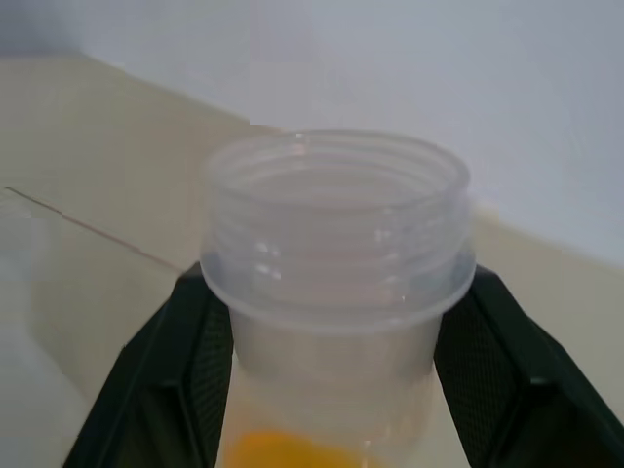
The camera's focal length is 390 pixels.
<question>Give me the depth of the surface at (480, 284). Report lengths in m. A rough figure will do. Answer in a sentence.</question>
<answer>From the viewpoint of this photo, the surface at (480, 284) is 0.07 metres away.</answer>
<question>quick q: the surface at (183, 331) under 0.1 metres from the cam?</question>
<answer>Yes</answer>
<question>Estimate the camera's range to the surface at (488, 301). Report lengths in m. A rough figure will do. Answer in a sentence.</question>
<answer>The image puts the surface at (488, 301) at a depth of 0.07 metres.</answer>
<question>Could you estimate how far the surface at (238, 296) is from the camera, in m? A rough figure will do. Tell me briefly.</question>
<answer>The scene depth at the surface at (238, 296) is 0.07 metres.</answer>
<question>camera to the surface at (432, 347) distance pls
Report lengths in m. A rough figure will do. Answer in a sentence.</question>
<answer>The distance between the lens and the surface at (432, 347) is 0.08 metres.</answer>
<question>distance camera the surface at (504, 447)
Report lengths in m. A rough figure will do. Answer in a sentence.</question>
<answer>The surface at (504, 447) has a depth from the camera of 0.06 metres.</answer>
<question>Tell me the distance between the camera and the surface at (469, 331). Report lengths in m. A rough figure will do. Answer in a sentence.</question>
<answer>In this image, the depth of the surface at (469, 331) is roughly 0.07 metres.</answer>
